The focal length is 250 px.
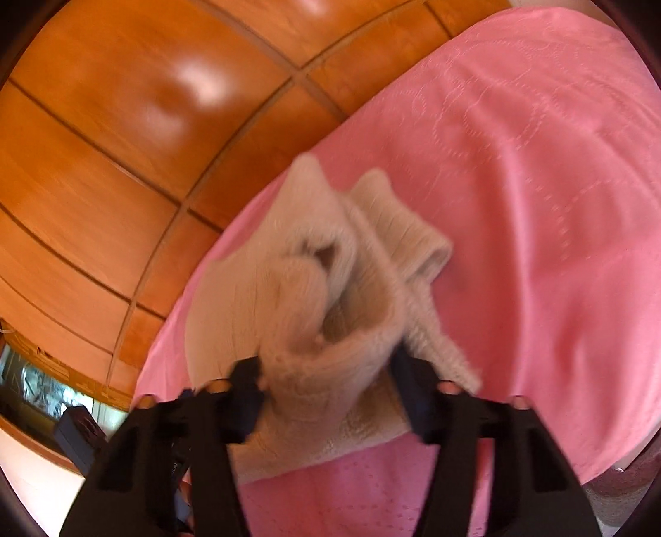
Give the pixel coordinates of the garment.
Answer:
[314,298]

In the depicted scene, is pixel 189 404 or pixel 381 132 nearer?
pixel 189 404

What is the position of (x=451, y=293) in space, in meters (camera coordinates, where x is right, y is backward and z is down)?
(0.075, -0.143, 0.011)

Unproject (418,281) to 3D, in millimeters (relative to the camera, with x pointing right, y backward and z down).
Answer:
(55, -147, 4)

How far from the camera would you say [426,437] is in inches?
2.57

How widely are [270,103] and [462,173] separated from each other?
0.419 metres

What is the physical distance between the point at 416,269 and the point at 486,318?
0.169 feet

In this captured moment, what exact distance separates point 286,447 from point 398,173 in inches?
9.56

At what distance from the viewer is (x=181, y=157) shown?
42.8cm

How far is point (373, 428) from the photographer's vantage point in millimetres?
116

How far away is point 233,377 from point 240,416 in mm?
17

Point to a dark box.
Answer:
(79,430)

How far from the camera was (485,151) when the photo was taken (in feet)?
0.535

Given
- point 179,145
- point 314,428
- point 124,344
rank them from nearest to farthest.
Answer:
point 314,428
point 179,145
point 124,344

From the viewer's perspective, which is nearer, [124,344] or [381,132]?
[381,132]

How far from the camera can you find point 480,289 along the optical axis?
12.9 cm

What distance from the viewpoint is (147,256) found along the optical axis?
54.7 cm

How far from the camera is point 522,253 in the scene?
11.5 cm

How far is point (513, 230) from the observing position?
124mm
